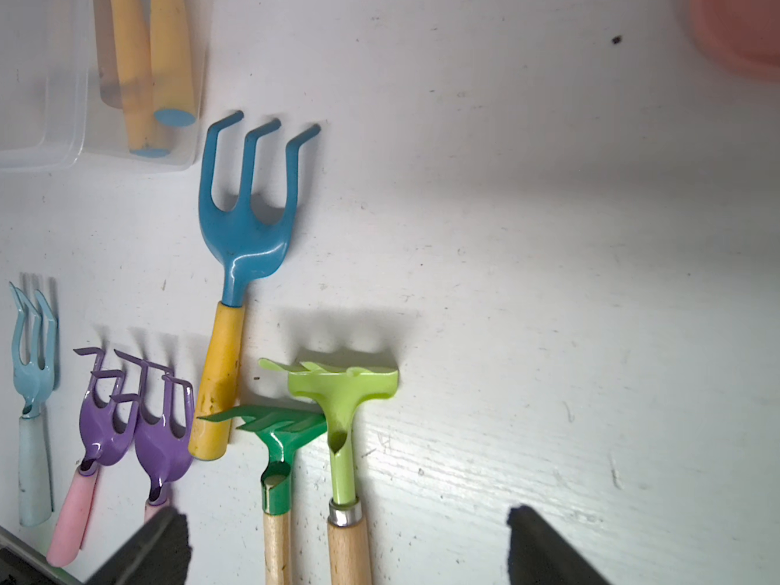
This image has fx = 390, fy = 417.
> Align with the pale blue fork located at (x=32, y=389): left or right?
left
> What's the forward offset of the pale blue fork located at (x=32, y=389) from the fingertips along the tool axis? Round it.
about 24cm
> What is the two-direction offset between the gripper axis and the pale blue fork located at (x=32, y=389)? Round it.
left 30cm, down 15cm
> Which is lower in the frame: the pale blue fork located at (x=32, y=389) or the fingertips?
the fingertips
